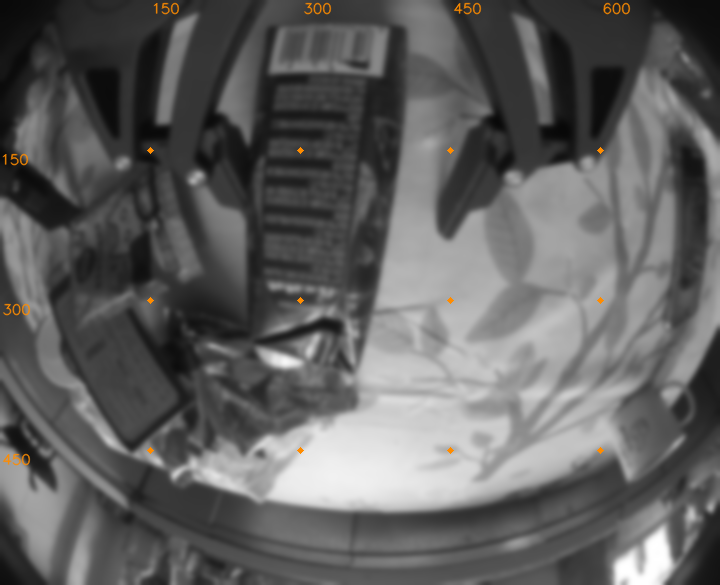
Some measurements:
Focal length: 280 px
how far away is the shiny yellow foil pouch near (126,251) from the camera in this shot Roughly 105 millimetres from the viewpoint.
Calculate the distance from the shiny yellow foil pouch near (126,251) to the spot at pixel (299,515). Close to 638 millimetres.
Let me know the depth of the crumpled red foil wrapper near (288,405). Depth: 143 millimetres.
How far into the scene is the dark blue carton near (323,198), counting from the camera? Approximately 73 millimetres.
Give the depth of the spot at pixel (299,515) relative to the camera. Around 483 millimetres.
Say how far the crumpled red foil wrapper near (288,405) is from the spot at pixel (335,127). 134 millimetres
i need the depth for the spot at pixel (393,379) 169 millimetres or so.
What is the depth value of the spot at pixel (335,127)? The camera is 64 millimetres from the spot at pixel (335,127).
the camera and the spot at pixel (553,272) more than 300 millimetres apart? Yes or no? no
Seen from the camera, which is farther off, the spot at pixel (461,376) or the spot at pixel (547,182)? The spot at pixel (461,376), I'd say.
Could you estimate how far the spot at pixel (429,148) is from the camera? 106 millimetres or so.
